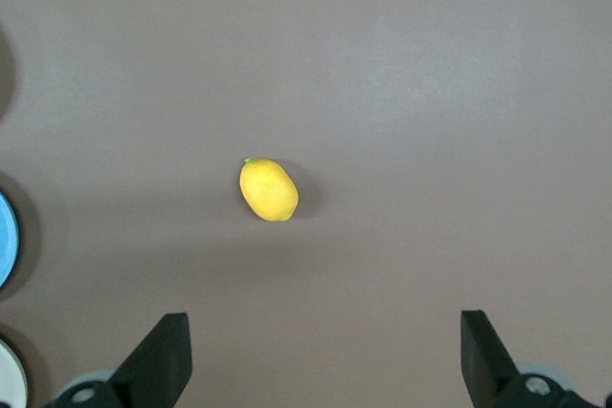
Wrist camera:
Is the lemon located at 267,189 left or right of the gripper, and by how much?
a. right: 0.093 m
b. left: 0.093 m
b

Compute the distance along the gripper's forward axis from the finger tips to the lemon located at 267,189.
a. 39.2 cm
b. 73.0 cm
a

